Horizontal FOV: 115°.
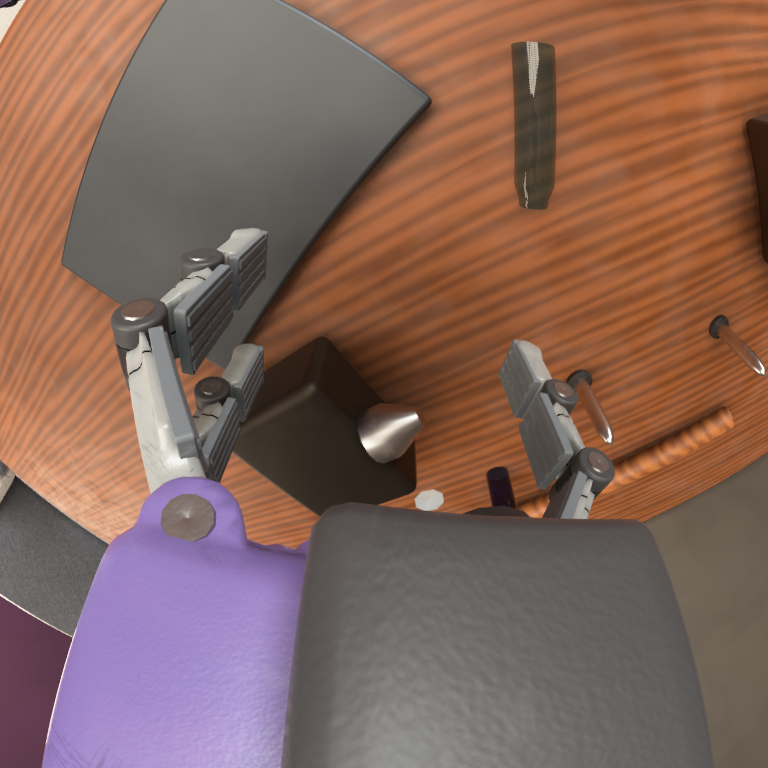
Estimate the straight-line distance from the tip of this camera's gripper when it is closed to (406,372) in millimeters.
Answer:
117

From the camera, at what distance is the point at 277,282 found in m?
0.214

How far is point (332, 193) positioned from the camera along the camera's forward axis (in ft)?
0.593

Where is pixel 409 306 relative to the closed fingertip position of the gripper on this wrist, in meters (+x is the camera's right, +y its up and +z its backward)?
(0.014, 0.034, -0.083)

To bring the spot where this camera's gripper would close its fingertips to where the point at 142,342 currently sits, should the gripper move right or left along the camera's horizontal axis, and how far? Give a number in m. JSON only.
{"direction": "left", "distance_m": 0.053}

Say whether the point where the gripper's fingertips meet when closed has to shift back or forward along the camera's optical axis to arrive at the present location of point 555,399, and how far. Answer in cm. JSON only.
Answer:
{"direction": "back", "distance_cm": 2.3}

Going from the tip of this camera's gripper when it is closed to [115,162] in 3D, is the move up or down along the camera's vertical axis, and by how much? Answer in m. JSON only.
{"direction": "up", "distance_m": 0.115}

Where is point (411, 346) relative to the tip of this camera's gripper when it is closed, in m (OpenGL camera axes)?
(0.017, 0.010, -0.102)

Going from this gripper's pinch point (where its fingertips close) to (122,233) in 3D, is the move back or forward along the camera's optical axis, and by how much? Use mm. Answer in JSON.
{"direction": "forward", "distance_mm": 34}

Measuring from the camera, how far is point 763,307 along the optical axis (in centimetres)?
21.3

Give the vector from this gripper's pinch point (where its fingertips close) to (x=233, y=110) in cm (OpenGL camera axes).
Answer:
(-7.9, 12.4, 0.4)

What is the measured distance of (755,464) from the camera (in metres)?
1.693

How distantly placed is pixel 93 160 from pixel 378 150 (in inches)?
6.88

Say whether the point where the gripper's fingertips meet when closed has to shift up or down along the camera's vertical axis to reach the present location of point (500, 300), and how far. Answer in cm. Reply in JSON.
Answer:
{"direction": "up", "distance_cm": 3.8}

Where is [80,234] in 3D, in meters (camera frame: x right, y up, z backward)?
(-0.203, 0.100, -0.184)

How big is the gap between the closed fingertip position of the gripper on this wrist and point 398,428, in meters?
0.079

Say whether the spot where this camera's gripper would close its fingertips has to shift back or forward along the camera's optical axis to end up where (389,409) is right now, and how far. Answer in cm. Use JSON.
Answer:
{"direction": "forward", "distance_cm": 7.4}

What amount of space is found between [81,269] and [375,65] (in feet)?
0.754

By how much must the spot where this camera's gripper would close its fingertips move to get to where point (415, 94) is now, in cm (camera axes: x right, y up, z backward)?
(1.3, 12.4, 0.7)

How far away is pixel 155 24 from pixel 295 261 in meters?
0.169
